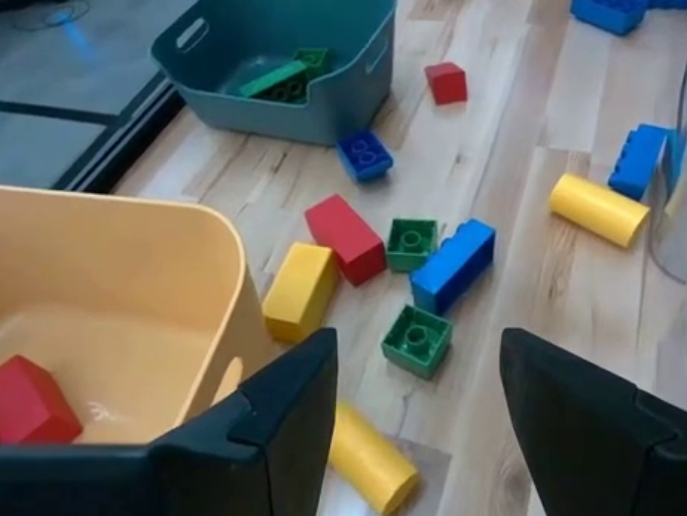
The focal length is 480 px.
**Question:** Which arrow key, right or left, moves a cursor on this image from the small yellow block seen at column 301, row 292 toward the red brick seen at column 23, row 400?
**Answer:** Left.

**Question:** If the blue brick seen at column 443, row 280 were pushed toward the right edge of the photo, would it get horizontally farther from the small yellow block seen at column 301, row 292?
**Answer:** Yes.

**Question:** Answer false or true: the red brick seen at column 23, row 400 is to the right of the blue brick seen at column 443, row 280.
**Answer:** False.

